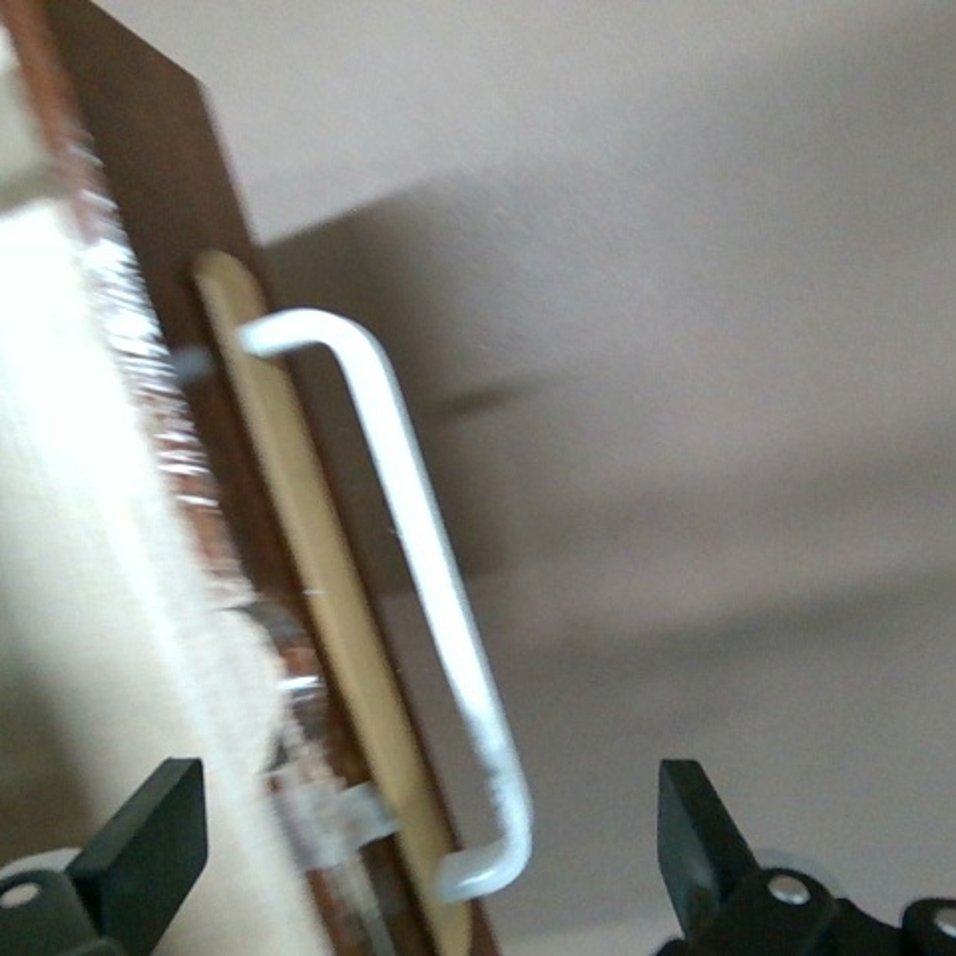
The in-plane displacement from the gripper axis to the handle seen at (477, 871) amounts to 0.9 cm right and 4.4 cm down.
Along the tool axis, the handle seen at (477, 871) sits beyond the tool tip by 3.7 cm.
